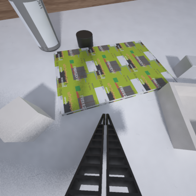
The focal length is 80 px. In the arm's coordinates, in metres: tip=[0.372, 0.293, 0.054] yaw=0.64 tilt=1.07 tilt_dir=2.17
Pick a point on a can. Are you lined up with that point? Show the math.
Can: at (37, 23)
Going straight down, the gripper lands at: (105, 117)
Error right in the picture ≈ -0.143 m
Error up in the picture ≈ 0.169 m
Picture right, in the arm's axes = (cos(yaw), sin(yaw)) = (cos(0.64), sin(0.64)) = (0.802, 0.597)
Picture up, in the arm's axes = (-sin(yaw), cos(yaw)) = (-0.597, 0.802)
Move = error right * picture right + error up * picture up = -0.143 * (0.802, 0.597) + 0.169 * (-0.597, 0.802) = (-0.216, 0.050) m
Goal = tip + move = (0.372, 0.293) + (-0.216, 0.050) = (0.156, 0.343) m
Length of the move = sqrt((-0.216)^2 + 0.050^2) = 0.222 m
Lined up (within 0.02 m)? 0.222 >= 0.02, so no
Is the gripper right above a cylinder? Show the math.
Cylinder: at (84, 39)
Going straight down, the gripper lands at: (105, 117)
Error right in the picture ≈ -0.057 m
Error up in the picture ≈ 0.190 m
Picture right, in the arm's axes = (cos(yaw), sin(yaw)) = (cos(0.64), sin(0.64)) = (0.802, 0.597)
Picture up, in the arm's axes = (-sin(yaw), cos(yaw)) = (-0.597, 0.802)
Move = error right * picture right + error up * picture up = -0.057 * (0.802, 0.597) + 0.190 * (-0.597, 0.802) = (-0.159, 0.118) m
Goal = tip + move = (0.372, 0.293) + (-0.159, 0.118) = (0.213, 0.411) m
Length of the move = sqrt((-0.159)^2 + 0.118^2) = 0.198 m
Lined up (within 0.02 m)? 0.198 >= 0.02, so no
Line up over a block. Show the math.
Block: at (190, 67)
Going straight down, the gripper lands at: (105, 117)
Error right in the picture ≈ 0.172 m
Error up in the picture ≈ 0.105 m
Picture right, in the arm's axes = (cos(yaw), sin(yaw)) = (cos(0.64), sin(0.64)) = (0.802, 0.597)
Picture up, in the arm's axes = (-sin(yaw), cos(yaw)) = (-0.597, 0.802)
Move = error right * picture right + error up * picture up = 0.172 * (0.802, 0.597) + 0.105 * (-0.597, 0.802) = (0.075, 0.187) m
Goal = tip + move = (0.372, 0.293) + (0.075, 0.187) = (0.447, 0.480) m
Length of the move = sqrt(0.075^2 + 0.187^2) = 0.201 m
Lined up to begin with (within 0.02 m)? 0.201 >= 0.02, so no
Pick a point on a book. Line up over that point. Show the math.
Book: at (105, 75)
Going straight down, the gripper lands at: (105, 117)
Error right in the picture ≈ -0.002 m
Error up in the picture ≈ 0.088 m
Picture right, in the arm's axes = (cos(yaw), sin(yaw)) = (cos(0.64), sin(0.64)) = (0.802, 0.597)
Picture up, in the arm's axes = (-sin(yaw), cos(yaw)) = (-0.597, 0.802)
Move = error right * picture right + error up * picture up = -0.002 * (0.802, 0.597) + 0.088 * (-0.597, 0.802) = (-0.054, 0.069) m
Goal = tip + move = (0.372, 0.293) + (-0.054, 0.069) = (0.318, 0.362) m
Length of the move = sqrt((-0.054)^2 + 0.069^2) = 0.088 m
Lined up to begin with (within 0.02 m)? 0.088 >= 0.02, so no
